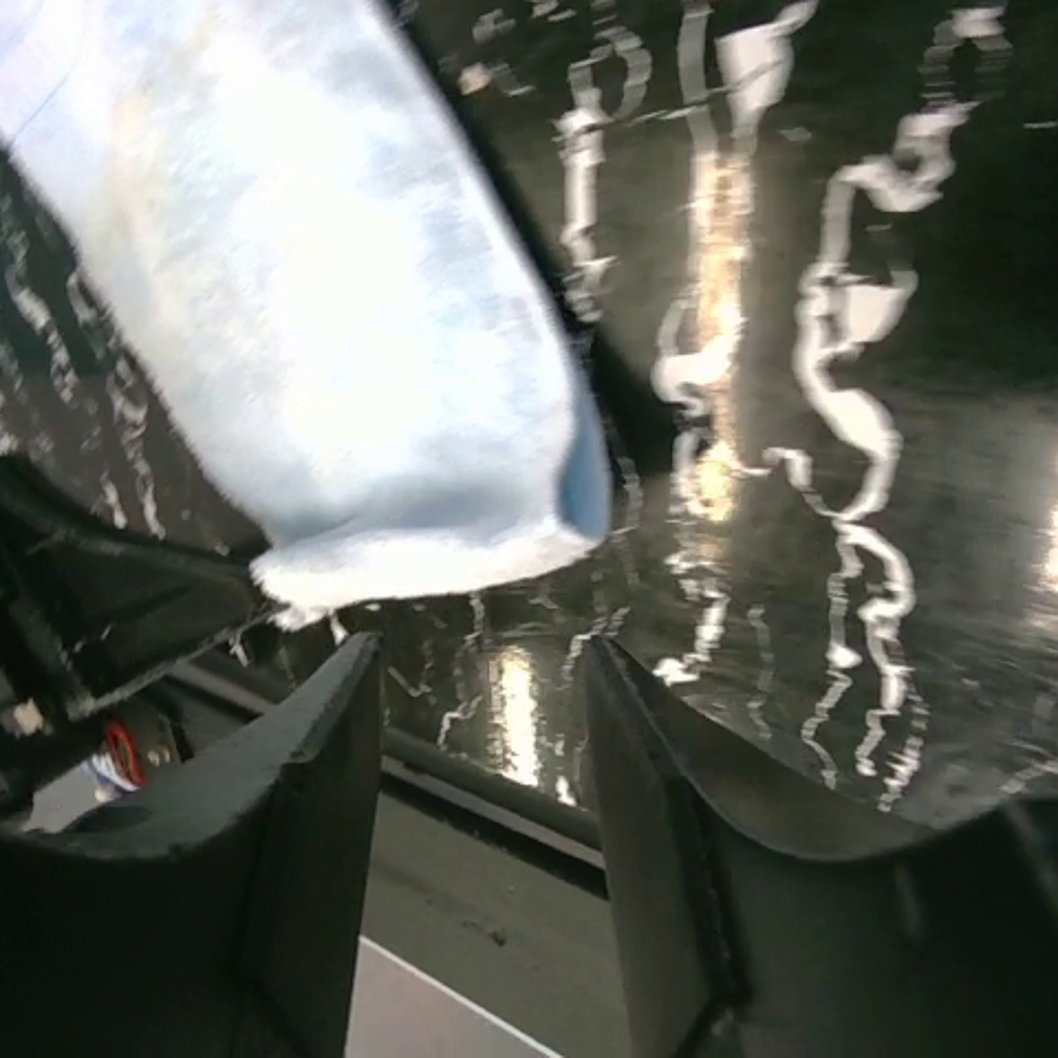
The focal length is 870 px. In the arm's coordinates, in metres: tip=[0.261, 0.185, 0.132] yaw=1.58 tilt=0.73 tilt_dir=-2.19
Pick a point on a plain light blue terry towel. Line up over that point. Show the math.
Plain light blue terry towel: at (272, 197)
Spot straight below the gripper: (747, 447)
Error right in the picture ≈ -0.153 m
Error up in the picture ≈ 0.059 m
Picture right, in the arm's axes = (cos(yaw), sin(yaw)) = (cos(1.58), sin(1.58)) = (-0.009, 1.000)
Picture up, in the arm's axes = (-sin(yaw), cos(yaw)) = (-1.000, -0.009)
Move = error right * picture right + error up * picture up = -0.153 * (-0.009, 1.000) + 0.059 * (-1.000, -0.009) = (-0.058, -0.154) m
Goal = tip + move = (0.261, 0.185) + (-0.058, -0.154) = (0.203, 0.031) m
Distance to move = sqrt((-0.058)^2 + (-0.154)^2) = 0.165 m
Lined up before moving (within 0.02 m)? 0.165 >= 0.02, so no
